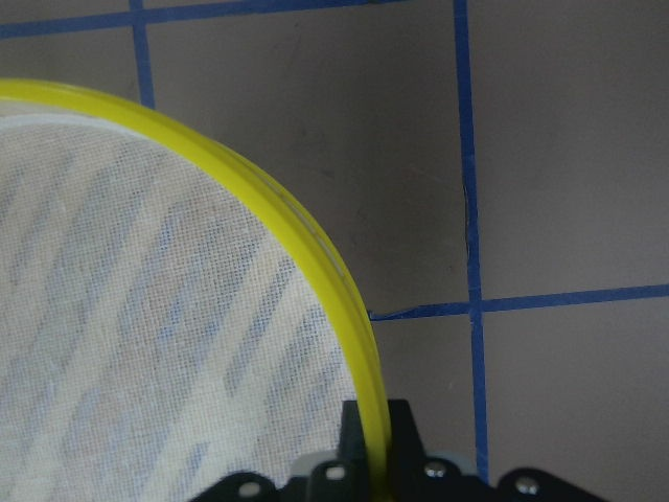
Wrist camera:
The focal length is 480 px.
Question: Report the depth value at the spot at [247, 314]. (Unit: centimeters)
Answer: Around 15.8 centimeters.

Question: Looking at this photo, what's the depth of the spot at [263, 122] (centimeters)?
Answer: 36.1 centimeters.

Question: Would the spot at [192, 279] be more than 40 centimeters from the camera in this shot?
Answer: No

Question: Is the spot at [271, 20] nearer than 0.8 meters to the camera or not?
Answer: Yes

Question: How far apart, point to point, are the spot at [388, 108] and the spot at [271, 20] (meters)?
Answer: Around 0.106 meters.

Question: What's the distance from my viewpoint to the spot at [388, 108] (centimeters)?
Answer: The depth is 36.0 centimeters.

